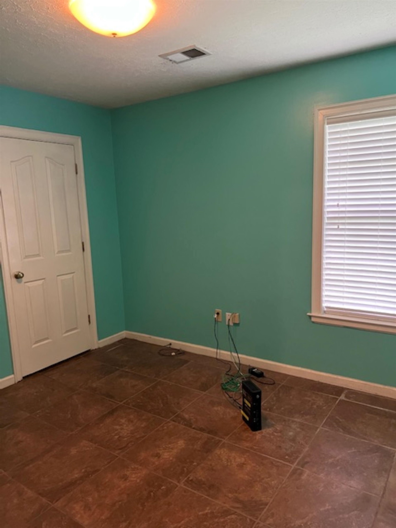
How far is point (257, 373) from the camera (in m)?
3.19
